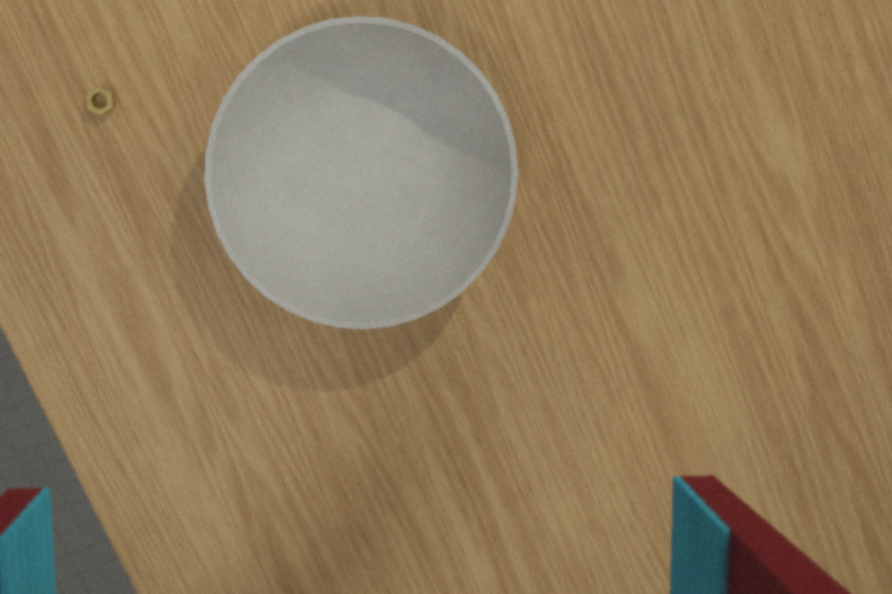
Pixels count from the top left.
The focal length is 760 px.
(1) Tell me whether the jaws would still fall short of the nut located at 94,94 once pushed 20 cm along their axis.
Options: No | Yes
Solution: Yes
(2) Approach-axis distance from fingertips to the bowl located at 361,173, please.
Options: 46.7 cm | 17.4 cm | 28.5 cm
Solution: 28.5 cm
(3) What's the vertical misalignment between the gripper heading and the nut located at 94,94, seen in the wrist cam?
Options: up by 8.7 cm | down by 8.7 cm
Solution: up by 8.7 cm
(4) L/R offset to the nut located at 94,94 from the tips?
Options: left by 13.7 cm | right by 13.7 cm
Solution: left by 13.7 cm
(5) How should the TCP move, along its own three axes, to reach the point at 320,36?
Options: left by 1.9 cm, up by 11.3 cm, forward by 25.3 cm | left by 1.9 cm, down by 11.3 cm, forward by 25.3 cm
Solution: left by 1.9 cm, up by 11.3 cm, forward by 25.3 cm
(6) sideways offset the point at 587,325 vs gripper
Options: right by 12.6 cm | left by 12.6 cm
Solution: right by 12.6 cm
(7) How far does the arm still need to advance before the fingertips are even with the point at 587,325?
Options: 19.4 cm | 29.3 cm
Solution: 29.3 cm
